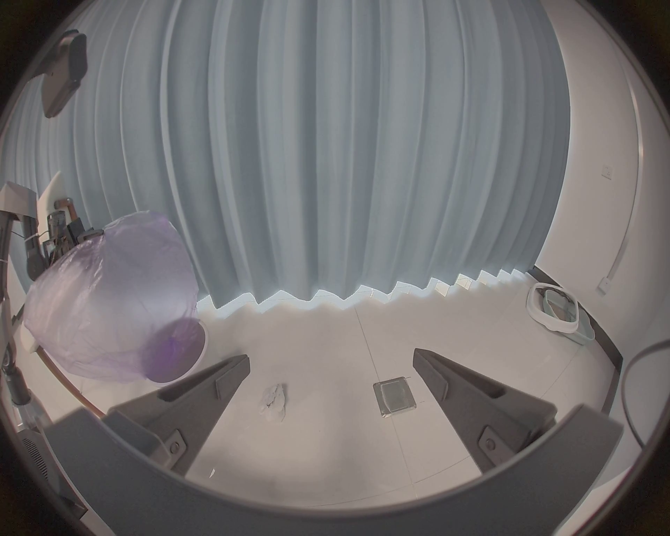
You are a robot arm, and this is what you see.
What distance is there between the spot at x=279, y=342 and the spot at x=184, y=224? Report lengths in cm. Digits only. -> 56.3
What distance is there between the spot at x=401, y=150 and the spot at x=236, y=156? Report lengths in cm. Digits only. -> 53.0
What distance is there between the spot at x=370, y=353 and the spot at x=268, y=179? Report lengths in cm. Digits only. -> 71.9
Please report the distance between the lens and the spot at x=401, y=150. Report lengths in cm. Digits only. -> 51.6
